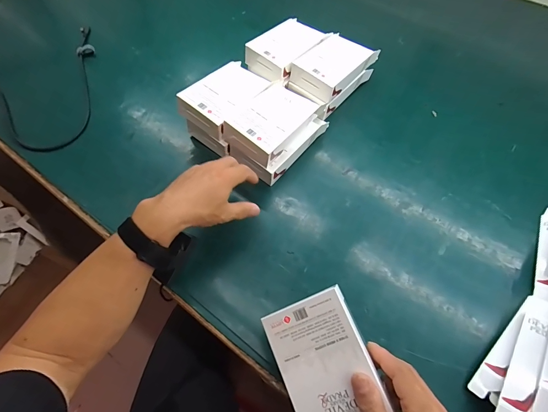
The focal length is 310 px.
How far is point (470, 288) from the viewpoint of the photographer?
449mm

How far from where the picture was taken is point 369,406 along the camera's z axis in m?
0.298

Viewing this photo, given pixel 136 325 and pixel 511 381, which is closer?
pixel 511 381

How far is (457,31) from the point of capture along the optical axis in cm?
74.4

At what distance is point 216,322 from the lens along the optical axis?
0.414 metres

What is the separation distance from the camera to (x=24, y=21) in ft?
2.824

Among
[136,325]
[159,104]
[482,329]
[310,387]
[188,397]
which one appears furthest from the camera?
[136,325]

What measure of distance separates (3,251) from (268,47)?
3.481ft

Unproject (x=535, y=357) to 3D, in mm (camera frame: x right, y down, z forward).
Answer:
(314, 181, 370)

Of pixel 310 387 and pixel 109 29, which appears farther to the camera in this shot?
pixel 109 29

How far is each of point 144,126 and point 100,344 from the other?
39.5 cm

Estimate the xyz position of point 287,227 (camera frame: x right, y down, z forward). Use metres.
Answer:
(0.022, 0.034, 0.493)

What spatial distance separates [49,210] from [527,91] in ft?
5.112

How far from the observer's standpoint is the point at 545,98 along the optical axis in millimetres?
673

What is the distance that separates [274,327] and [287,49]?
49.8 cm

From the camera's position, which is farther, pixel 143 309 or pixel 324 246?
pixel 143 309

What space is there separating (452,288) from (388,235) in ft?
0.377

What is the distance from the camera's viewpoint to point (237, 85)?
21.27 inches

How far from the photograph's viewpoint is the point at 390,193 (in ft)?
1.757

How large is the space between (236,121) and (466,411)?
496 mm

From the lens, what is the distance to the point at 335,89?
0.569 metres

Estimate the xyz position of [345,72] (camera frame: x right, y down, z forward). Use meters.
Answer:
(0.132, -0.246, 0.568)

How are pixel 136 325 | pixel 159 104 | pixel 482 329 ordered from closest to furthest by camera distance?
pixel 482 329 → pixel 159 104 → pixel 136 325
